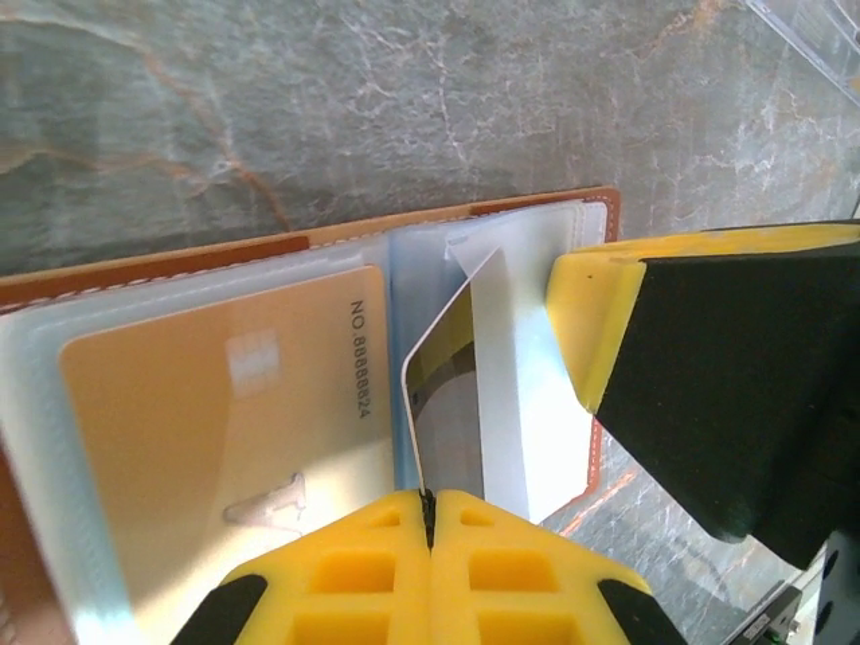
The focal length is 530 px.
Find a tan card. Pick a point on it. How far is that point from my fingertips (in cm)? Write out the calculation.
Where the fingertips would meet: pixel (430, 519), depth ≈ 9.4 cm
Tan card: pixel (234, 417), depth ≈ 9.5 cm
Ahead = object depth − fingertip depth = 9.5 − 9.4 = 0.1 cm
Right of the fingertips ≈ -3.5 cm
Down from the fingertips ≈ -1.8 cm
Distance = √(ahead² + right² + down²) = √(0.1² + (-3.5)² + (-1.8)²) = 3.9 cm
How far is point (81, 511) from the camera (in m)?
0.083
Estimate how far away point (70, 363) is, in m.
0.077
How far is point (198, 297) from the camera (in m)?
0.088
